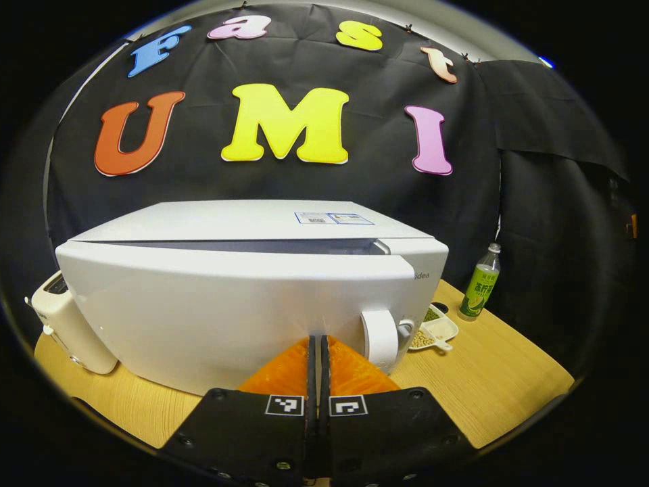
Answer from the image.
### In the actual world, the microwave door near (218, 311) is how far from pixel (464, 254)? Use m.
0.816 m

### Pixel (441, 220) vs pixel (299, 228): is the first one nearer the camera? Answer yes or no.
no

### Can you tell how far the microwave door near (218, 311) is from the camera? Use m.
0.119 m

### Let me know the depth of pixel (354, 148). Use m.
0.566 m

